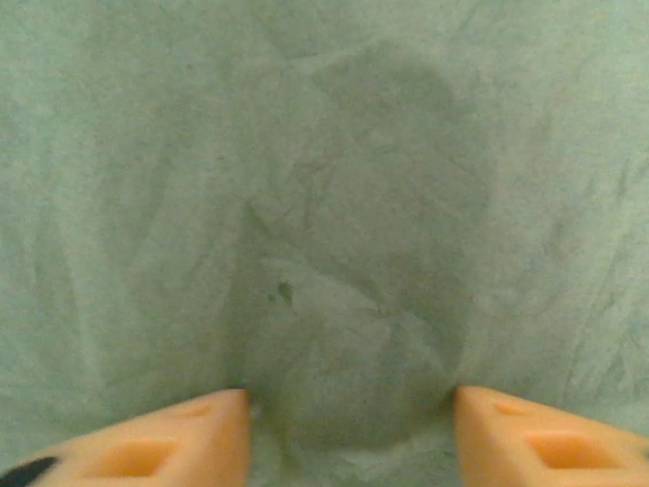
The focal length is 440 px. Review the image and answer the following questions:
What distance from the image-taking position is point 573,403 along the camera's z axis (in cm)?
7.7

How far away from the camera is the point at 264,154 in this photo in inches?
2.80

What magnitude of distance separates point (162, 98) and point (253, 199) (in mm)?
21

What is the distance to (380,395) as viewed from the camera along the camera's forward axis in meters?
0.07

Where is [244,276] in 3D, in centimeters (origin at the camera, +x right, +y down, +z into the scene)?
(-1.3, 0.5, 7.3)

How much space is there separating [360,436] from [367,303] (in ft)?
0.08

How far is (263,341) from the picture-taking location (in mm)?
74

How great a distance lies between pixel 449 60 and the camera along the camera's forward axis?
0.230 feet

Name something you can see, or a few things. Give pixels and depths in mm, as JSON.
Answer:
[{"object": "green napkins", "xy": [349, 201], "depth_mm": 72}]

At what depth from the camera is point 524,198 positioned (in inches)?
2.88

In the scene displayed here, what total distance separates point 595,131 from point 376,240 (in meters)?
0.04

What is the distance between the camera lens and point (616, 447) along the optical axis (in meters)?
0.06

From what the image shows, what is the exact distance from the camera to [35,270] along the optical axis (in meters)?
0.07

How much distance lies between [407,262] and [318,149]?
2.4 cm

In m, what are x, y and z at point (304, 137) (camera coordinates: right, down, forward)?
(-0.003, -0.017, 0.071)
